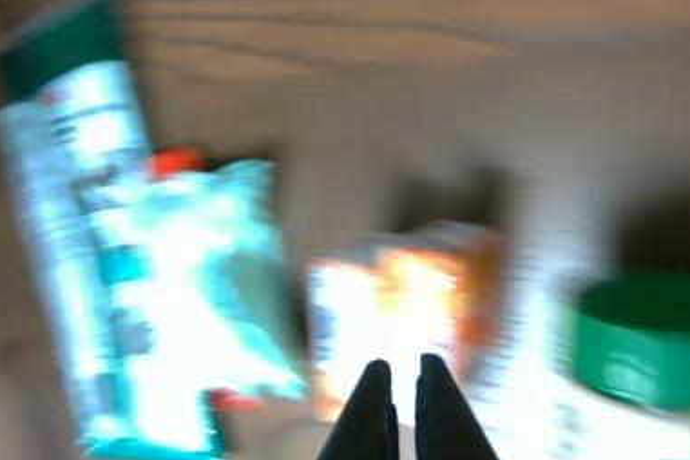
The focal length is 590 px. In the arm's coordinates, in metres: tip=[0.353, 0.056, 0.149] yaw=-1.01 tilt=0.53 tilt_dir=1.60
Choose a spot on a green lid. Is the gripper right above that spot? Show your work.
Green lid: pixel (670, 328)
Spot straight below the gripper: (574, 221)
Offset right in the picture ≈ 0.039 m
Offset up in the picture ≈ -0.019 m
Picture right, in the arm's axes = (cos(yaw), sin(yaw)) = (cos(-1.01), sin(-1.01)) = (0.532, -0.847)
Picture up, in the arm's axes = (-sin(yaw), cos(yaw)) = (0.847, 0.532)
Move = offset right · picture right + offset up · picture up = 0.039 · (0.532, -0.847) + (-0.019) · (0.847, 0.532) = (0.005, -0.043) m
New position = tip + move = (0.353, 0.056) + (0.005, -0.043) = (0.358, 0.013) m
Distance to move = √(0.005² + (-0.043)²) = 0.043 m
Lined up (within 0.02 m)? 0.043 ≥ 0.02, so no
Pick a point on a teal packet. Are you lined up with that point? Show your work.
Teal packet: pixel (69, 124)
Spot straight below the gripper: (574, 221)
Offset right in the picture ≈ -0.293 m
Offset up in the picture ≈ 0.030 m
Picture right, in the arm's axes = (cos(yaw), sin(yaw)) = (cos(-1.01), sin(-1.01)) = (0.532, -0.847)
Picture up, in the arm's axes = (-sin(yaw), cos(yaw)) = (0.847, 0.532)
Move = offset right · picture right + offset up · picture up = -0.293 · (0.532, -0.847) + 0.030 · (0.847, 0.532) = (-0.130, 0.264) m
New position = tip + move = (0.353, 0.056) + (-0.130, 0.264) = (0.223, 0.320) m
Distance to move = √((-0.130)² + 0.264²) = 0.294 m
Lined up (within 0.02 m)? 0.294 ≥ 0.02, so no
